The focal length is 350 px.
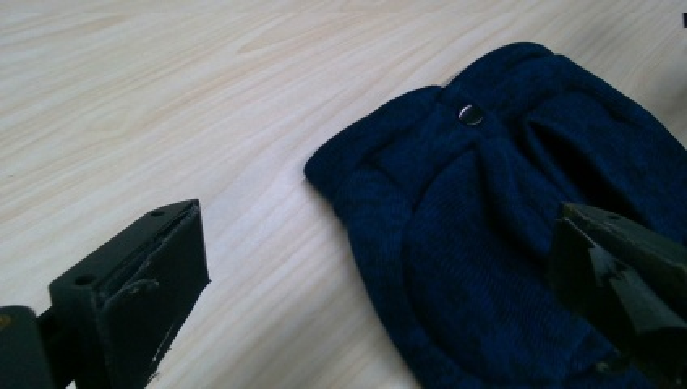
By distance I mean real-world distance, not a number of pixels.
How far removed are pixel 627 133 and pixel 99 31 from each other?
11.17 inches

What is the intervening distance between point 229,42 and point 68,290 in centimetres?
17.9

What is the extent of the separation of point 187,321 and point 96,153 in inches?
3.52

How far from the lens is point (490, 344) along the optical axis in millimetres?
128

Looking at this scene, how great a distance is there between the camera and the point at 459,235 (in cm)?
14.2

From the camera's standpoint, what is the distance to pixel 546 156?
16.0cm

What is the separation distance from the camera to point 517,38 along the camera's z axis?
9.58 inches

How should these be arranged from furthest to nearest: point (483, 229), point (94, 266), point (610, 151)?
point (610, 151) > point (483, 229) > point (94, 266)

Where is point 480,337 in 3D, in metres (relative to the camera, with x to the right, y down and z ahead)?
(0.050, 0.052, 0.128)

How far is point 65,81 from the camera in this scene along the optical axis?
0.173 metres

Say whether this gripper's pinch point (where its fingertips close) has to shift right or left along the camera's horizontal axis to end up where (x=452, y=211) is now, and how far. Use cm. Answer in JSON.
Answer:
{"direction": "right", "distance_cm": 3.6}

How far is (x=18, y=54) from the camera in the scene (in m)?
0.175

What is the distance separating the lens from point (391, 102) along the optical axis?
17.1 centimetres

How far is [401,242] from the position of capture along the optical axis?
0.140m

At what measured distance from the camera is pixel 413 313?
13.3cm

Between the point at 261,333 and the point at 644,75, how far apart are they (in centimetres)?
30.0

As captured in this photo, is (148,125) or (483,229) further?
(148,125)

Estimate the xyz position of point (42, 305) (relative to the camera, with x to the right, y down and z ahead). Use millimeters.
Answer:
(-111, 41, 129)

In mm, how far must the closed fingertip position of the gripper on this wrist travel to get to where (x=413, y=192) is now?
42

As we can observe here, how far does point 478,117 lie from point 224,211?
12.8 centimetres

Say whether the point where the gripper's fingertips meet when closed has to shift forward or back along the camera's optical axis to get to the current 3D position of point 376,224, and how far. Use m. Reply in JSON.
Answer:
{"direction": "forward", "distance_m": 0.029}

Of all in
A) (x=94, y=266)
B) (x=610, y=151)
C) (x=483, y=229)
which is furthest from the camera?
(x=610, y=151)

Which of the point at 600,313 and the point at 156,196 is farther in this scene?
the point at 156,196

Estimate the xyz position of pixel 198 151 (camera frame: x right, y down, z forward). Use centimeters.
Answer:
(-6.9, -2.1, 16.7)

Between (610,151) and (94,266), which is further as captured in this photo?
(610,151)

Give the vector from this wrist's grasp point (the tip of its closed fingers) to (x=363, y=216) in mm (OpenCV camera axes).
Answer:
(-1, 1, 31)

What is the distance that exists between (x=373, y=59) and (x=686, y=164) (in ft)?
0.561
